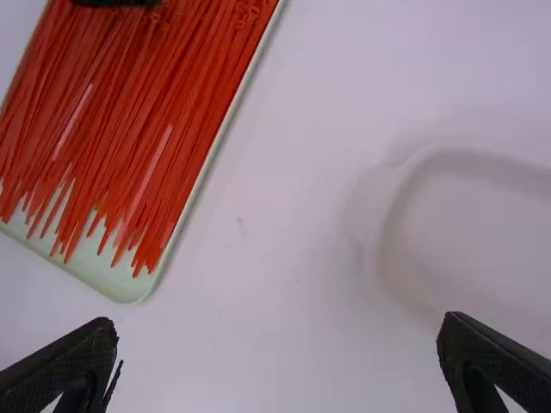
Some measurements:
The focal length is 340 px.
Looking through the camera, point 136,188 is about 33.4cm away.
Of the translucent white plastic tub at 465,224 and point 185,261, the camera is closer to the translucent white plastic tub at 465,224.
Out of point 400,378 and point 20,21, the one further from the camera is point 20,21.
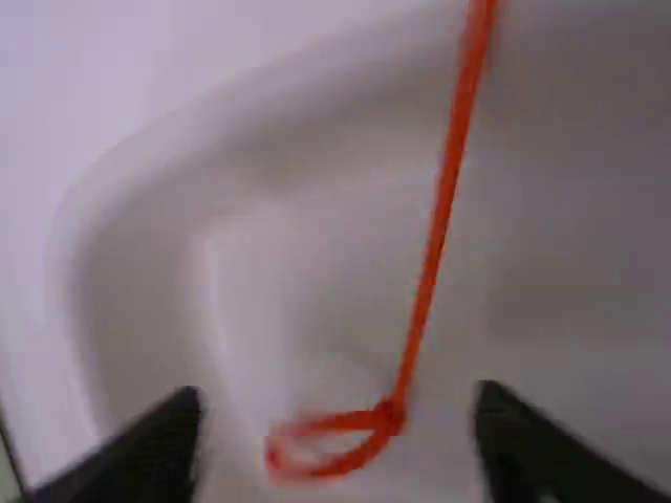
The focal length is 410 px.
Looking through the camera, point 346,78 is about 11.6cm away.
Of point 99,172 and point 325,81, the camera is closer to point 325,81.
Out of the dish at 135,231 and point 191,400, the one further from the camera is the dish at 135,231.
